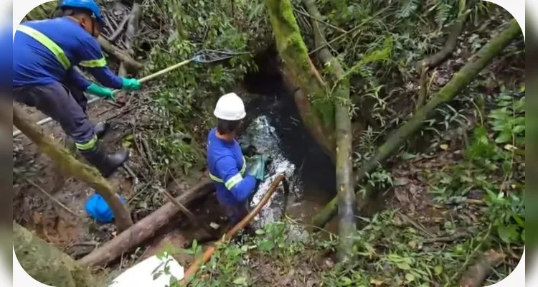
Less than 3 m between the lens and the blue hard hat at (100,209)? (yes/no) No.
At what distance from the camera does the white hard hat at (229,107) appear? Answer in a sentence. That's 4.86 m.
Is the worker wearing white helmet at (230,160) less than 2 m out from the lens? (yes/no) No.
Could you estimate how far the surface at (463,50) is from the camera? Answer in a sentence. I'd say 5.35 m.
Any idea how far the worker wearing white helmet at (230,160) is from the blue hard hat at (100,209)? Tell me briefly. About 1.12 m apart.
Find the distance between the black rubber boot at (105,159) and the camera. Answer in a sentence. It's 4.83 m away.
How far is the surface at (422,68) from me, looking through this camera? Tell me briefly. 5.38 m or so.
